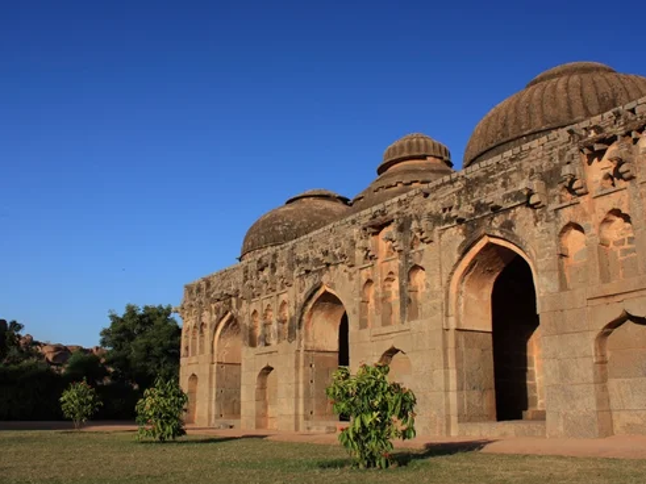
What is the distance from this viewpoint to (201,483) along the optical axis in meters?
7.38

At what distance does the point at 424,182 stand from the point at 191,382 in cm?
1175

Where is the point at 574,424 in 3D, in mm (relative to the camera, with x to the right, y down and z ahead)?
(4224, 3064, 11408)

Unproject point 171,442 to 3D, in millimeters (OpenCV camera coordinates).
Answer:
(-3218, 4267, 14250)

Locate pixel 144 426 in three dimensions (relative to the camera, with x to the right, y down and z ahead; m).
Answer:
(-3.82, 3.95, 14.29)

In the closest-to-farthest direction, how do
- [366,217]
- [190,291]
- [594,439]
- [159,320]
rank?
[594,439], [366,217], [190,291], [159,320]

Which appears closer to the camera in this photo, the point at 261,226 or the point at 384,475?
the point at 384,475

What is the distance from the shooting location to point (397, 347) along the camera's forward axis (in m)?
15.6

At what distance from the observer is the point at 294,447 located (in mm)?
12515

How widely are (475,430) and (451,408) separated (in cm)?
72

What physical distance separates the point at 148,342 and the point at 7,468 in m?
26.4

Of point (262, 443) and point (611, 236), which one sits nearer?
point (611, 236)

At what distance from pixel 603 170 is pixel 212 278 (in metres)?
16.0

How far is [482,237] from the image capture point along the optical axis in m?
13.9

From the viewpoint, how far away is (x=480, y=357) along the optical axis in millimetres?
14751

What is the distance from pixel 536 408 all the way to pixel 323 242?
274 inches

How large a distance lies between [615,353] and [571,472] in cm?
453

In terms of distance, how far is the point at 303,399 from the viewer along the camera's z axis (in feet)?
62.0

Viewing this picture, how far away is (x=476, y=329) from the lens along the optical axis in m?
14.7

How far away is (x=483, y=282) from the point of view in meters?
14.8

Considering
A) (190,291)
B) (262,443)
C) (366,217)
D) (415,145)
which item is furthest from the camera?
(190,291)

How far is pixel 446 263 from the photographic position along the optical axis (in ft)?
48.0
